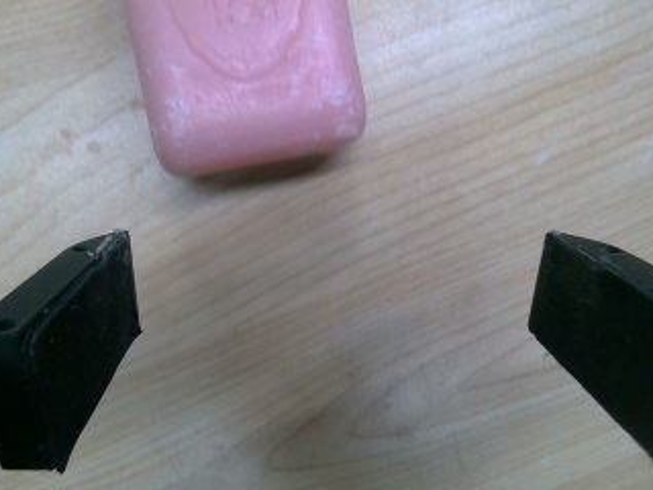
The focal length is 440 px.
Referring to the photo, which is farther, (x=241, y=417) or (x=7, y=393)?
(x=241, y=417)

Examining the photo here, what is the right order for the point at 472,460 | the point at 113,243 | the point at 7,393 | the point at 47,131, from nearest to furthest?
1. the point at 7,393
2. the point at 113,243
3. the point at 47,131
4. the point at 472,460

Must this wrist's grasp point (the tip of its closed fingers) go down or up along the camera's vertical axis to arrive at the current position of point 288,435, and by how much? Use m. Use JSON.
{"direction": "down", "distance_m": 0.053}

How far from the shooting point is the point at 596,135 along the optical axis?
5.86 inches

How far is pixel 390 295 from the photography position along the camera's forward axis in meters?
0.142

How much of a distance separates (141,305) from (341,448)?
0.078 m

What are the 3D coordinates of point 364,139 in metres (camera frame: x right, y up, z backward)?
(0.011, 0.032, -0.136)

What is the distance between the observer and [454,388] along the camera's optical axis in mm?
148

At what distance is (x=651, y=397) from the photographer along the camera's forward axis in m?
0.072

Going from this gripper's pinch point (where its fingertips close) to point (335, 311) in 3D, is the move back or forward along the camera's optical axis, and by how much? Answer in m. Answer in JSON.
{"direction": "forward", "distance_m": 0.025}

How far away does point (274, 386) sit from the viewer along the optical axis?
0.453ft

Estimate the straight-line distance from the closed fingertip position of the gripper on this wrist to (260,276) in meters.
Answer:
0.029

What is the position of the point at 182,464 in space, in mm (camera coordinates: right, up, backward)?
(-45, -69, -135)

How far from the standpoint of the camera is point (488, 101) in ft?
0.466

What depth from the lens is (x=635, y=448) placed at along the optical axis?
16.1 centimetres

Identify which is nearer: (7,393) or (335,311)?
(7,393)

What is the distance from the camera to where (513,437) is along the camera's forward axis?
0.502 ft

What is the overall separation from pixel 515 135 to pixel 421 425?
97mm

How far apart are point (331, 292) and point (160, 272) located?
5.2 centimetres

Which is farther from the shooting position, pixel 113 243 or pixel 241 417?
pixel 241 417

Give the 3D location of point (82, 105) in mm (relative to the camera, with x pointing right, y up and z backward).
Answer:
(-70, 40, -121)

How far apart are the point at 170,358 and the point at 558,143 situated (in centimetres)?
13.9

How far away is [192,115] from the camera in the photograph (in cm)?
9.9

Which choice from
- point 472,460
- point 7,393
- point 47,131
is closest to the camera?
point 7,393

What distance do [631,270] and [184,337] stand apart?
0.364 ft

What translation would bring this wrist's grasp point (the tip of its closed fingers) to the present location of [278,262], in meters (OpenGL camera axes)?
(-0.014, 0.002, -0.021)
